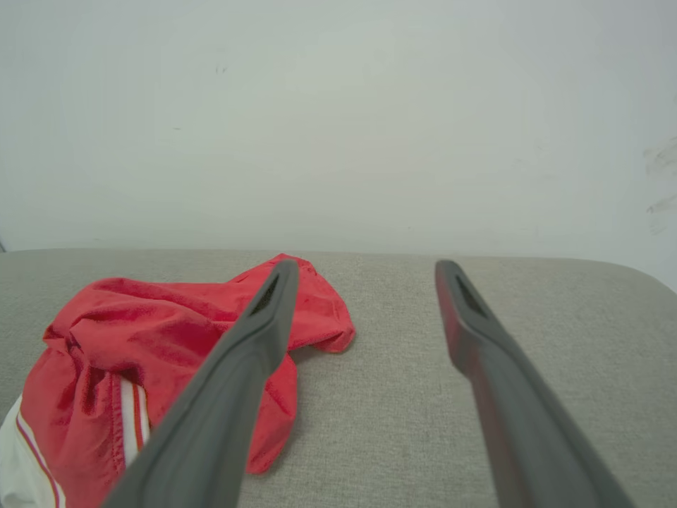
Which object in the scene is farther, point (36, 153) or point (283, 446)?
point (36, 153)

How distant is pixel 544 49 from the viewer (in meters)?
0.477

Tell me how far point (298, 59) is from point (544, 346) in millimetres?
524

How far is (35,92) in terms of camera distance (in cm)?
63.0

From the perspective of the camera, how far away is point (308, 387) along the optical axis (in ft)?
0.971

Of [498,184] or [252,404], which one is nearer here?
[252,404]

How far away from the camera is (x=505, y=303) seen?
378 millimetres

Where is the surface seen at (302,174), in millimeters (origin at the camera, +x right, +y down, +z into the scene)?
(-64, -144, 623)

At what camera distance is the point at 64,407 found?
215mm

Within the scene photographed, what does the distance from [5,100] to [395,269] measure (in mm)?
788

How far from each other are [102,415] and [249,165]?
1.626ft

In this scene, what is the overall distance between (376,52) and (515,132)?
0.257 metres

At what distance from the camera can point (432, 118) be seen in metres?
0.547

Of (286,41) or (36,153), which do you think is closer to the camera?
(286,41)

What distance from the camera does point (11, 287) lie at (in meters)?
0.482

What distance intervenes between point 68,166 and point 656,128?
1.067 m

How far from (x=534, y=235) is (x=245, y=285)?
0.529 m

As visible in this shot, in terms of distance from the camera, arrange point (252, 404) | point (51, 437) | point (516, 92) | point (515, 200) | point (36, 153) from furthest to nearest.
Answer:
point (36, 153), point (515, 200), point (516, 92), point (51, 437), point (252, 404)

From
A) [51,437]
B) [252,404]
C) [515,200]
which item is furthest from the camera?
[515,200]

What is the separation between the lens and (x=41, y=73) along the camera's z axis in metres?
0.611

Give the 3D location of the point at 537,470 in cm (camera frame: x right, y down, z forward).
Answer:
(3.2, 3.5, 5.2)

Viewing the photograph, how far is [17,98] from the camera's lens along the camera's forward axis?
0.640 meters

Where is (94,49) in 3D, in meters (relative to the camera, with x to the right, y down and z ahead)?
(-0.410, -0.344, 0.579)
